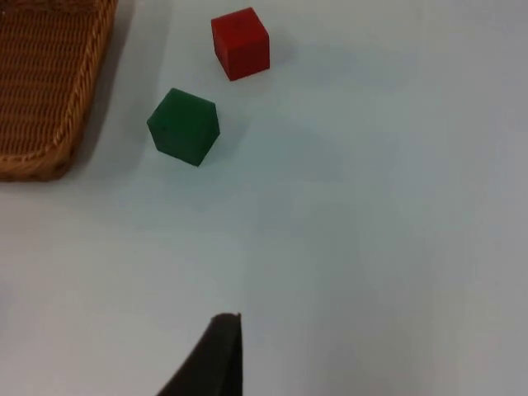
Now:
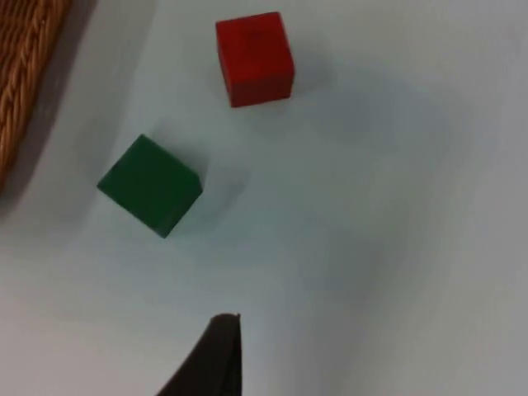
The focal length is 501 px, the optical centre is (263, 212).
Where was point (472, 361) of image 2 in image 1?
[443, 205]
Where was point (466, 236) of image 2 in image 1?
[417, 128]
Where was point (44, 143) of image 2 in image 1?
[102, 123]
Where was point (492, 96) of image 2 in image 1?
[411, 45]
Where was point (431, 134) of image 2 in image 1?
[375, 73]
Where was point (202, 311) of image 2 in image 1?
[235, 207]
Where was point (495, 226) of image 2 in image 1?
[436, 119]
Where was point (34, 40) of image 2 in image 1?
[94, 42]
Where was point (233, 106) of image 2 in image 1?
[230, 79]
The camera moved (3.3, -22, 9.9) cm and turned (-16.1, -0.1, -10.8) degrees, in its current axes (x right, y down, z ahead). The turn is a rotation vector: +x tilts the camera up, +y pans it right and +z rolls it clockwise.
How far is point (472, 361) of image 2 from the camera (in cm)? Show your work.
Same point in image 1: (443, 205)
Lens distortion: small
With the camera's turn undone = (443, 205) rotated by (16.1, 0.1, 10.8) degrees = (462, 97)
Shift in y = 97 - 361 = -264 px
Pixels from centre = 97 - 212 = -115 px
Depth = (focal length * move down - pixels from centre * move ahead) / shift = (501 * (-22) - (-115) * 9.9) / (-264) = (-11022 - (-1138.5)) / (-264) = -9883.5 / (-264) = 37.4 cm
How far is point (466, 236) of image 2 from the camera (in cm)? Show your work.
Same point in image 1: (417, 128)
Lens distortion: small
With the camera's turn undone = (417, 128) rotated by (16.1, 0.1, 10.8) degrees = (459, 7)
Shift in y = 7 - 236 = -229 px
Pixels from centre = 7 - 212 = -205 px
Depth = (focal length * move down - pixels from centre * move ahead) / shift = (501 * (-22) - (-205) * 9.9) / (-229) = (-11022 - (-2029.5)) / (-229) = -8992.5 / (-229) = 39.3 cm
